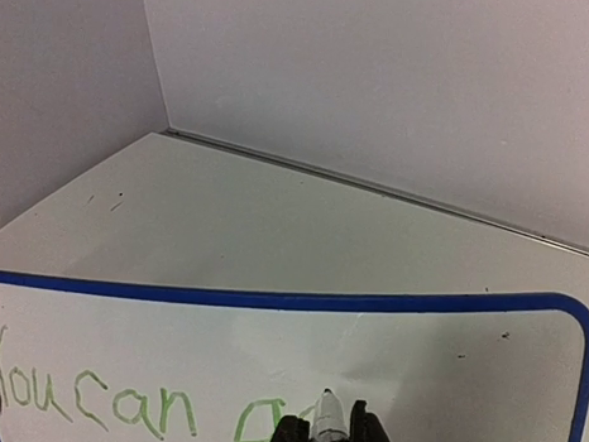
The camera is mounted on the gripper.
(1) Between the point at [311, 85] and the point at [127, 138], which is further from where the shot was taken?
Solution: point at [127, 138]
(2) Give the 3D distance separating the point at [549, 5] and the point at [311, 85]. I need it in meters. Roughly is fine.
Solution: 0.32
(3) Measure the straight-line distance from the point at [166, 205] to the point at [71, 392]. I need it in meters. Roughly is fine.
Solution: 0.42
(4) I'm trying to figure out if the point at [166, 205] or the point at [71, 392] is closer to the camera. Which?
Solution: point at [71, 392]
